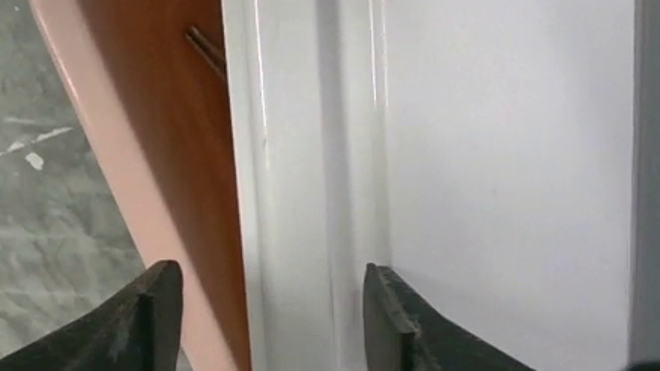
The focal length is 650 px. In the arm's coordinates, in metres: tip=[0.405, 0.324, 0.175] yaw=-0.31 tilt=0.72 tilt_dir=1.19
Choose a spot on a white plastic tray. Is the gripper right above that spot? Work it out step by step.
White plastic tray: at (432, 2)
Where the gripper would land: (275, 277)
Error right in the image ≈ 0.034 m
Error up in the image ≈ 0.060 m
Image right, in the arm's axes = (cos(yaw), sin(yaw)) = (cos(-0.31), sin(-0.31)) = (0.952, -0.305)
Image up, in the arm's axes = (-sin(yaw), cos(yaw)) = (0.305, 0.952)
Move = error right × image right + error up × image up = 0.034 × (0.952, -0.305) + 0.060 × (0.305, 0.952) = (0.051, 0.047) m
Goal = tip + move = (0.405, 0.324) + (0.051, 0.047) = (0.456, 0.371) m
Length of the move = √(0.051² + 0.047²) = 0.069 m
Lined up (within 0.02 m)? 0.069 ≥ 0.02, so no
